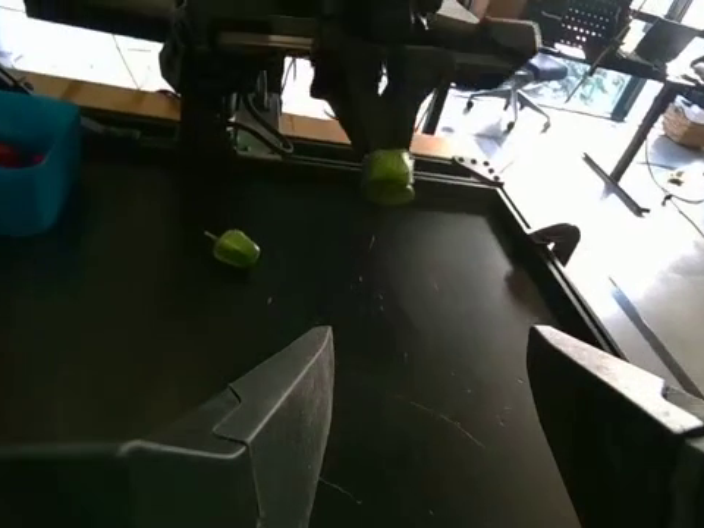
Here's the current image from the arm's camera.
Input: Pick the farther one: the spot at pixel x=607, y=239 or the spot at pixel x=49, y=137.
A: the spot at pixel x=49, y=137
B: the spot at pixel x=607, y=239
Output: B
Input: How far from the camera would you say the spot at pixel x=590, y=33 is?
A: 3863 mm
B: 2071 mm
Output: B
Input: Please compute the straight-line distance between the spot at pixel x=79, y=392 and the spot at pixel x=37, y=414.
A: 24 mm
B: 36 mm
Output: A
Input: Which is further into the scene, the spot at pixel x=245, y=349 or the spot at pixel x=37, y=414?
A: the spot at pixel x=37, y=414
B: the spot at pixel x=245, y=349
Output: B
